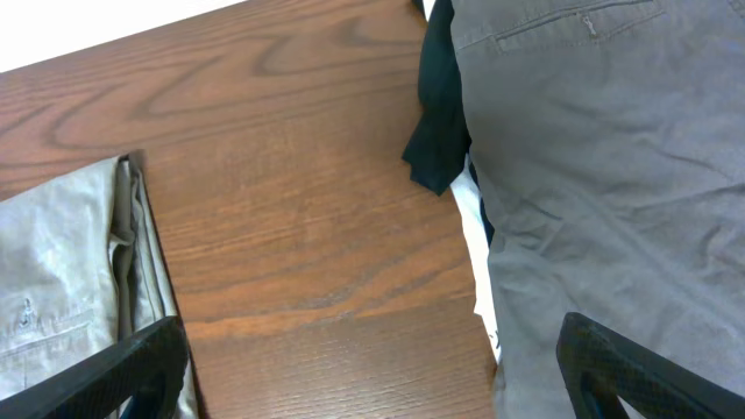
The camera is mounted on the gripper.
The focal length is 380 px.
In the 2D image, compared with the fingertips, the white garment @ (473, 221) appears higher.
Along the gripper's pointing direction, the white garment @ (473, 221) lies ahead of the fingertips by 0.19 m.
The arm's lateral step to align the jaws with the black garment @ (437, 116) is 0.05 m right.
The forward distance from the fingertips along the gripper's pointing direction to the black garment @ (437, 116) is 0.25 m.
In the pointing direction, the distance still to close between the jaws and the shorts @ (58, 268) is 0.23 m.
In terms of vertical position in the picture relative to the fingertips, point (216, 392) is further down.
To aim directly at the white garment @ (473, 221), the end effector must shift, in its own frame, down.
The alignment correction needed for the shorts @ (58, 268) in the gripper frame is 0.30 m left and 0.13 m down.
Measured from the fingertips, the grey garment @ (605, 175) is 0.24 m away.
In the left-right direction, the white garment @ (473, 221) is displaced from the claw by 0.08 m right.
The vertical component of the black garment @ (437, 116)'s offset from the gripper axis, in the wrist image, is 0.01 m up.
